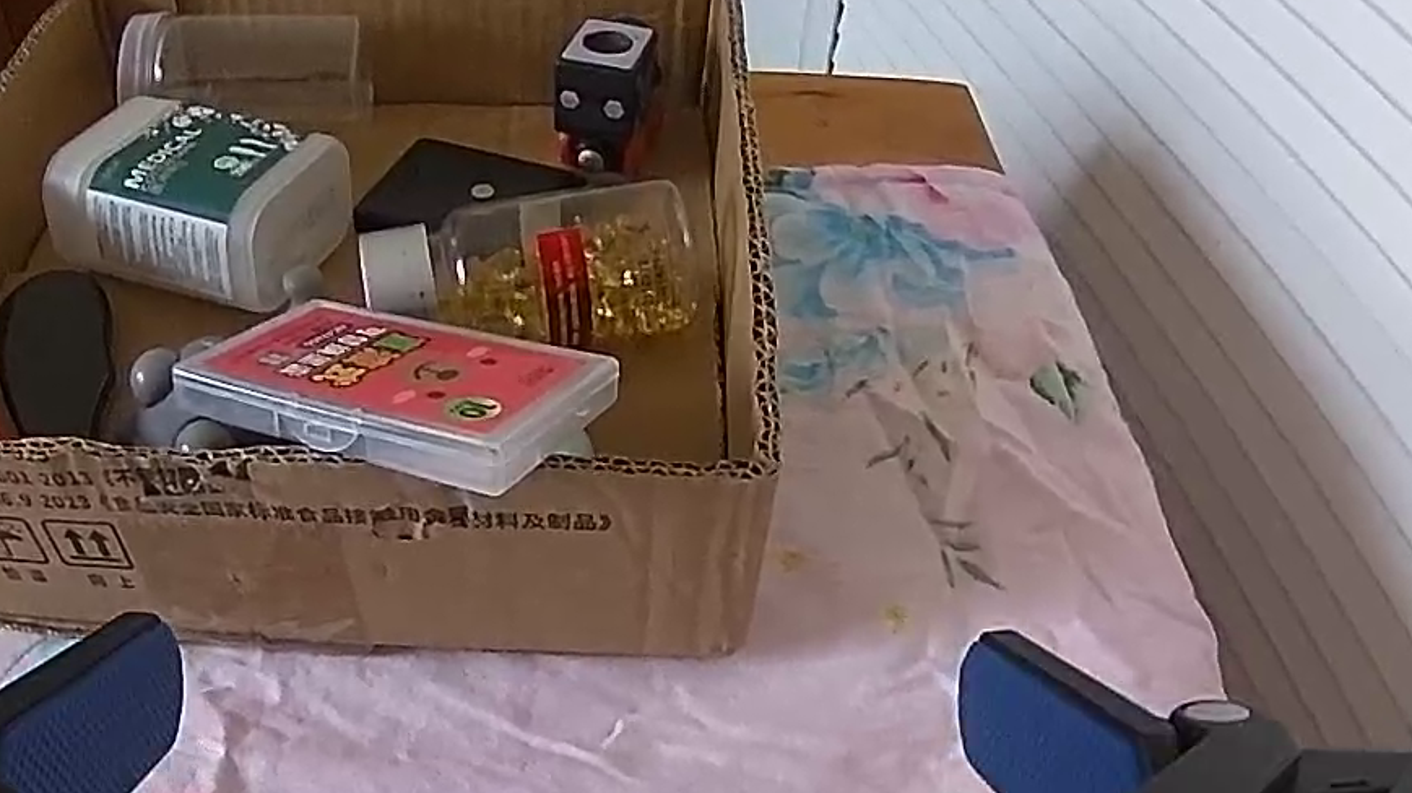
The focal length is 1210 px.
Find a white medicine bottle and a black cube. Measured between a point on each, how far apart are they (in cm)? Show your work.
White medicine bottle: at (194, 197), depth ≈ 34.5 cm
Black cube: at (606, 85), depth ≈ 39.6 cm
Offset across the image ≈ 13.1 cm
Depth offset = 39.6 - 34.5 = 5.1 cm
Distance = sqrt(offset across the image^2 + depth offset^2) = sqrt(13.1^2 + 5.1^2) = 14.1 cm
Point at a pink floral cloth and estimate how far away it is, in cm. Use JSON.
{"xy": [582, 784], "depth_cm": 28.0}
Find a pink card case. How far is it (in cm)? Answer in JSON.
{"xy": [398, 394], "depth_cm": 25.1}
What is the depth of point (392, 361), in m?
0.266
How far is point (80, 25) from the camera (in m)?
0.424
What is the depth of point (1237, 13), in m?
0.432
